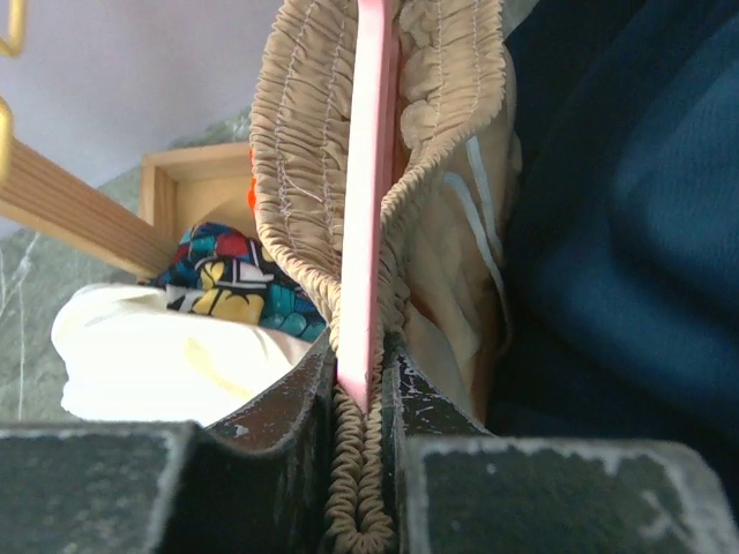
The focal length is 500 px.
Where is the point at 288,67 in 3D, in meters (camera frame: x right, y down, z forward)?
(-0.026, -0.068, 0.163)

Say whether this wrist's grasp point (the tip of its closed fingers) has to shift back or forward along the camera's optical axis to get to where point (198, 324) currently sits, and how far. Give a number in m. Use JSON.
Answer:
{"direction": "forward", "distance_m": 0.246}

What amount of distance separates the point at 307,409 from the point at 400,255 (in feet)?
0.235

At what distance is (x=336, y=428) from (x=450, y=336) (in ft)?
0.386

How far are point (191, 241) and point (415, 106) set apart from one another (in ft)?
1.221

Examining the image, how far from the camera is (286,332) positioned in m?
0.434

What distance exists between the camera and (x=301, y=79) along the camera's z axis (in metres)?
0.164

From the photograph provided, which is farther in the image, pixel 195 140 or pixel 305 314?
pixel 195 140

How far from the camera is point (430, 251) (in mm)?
180

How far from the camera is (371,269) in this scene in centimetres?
11.8

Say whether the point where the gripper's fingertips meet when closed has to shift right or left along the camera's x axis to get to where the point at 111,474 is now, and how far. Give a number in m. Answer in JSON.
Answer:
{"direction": "left", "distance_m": 0.016}

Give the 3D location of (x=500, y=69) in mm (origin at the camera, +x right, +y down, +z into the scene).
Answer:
(39, -62, 147)

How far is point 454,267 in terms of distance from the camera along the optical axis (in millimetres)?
196

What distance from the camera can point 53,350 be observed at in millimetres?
549

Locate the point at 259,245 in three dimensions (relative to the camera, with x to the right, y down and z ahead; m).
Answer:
(-0.102, -0.029, 0.468)

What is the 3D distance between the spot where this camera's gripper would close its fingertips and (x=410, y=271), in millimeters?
32

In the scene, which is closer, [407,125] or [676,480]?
[676,480]

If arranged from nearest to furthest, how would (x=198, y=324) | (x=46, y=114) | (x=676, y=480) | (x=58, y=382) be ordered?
(x=676, y=480) < (x=198, y=324) < (x=46, y=114) < (x=58, y=382)

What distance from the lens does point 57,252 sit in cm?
57.5

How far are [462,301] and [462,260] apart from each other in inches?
0.66

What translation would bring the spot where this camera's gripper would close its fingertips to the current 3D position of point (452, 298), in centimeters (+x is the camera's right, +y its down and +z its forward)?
(3.3, -1.0, 4.3)

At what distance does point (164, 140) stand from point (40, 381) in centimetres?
29.7

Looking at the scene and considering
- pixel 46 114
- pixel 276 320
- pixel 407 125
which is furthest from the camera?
pixel 46 114

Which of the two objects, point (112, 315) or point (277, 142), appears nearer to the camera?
point (277, 142)

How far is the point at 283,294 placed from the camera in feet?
1.468

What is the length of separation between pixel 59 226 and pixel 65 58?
19.4 cm

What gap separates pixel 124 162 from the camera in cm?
58.5
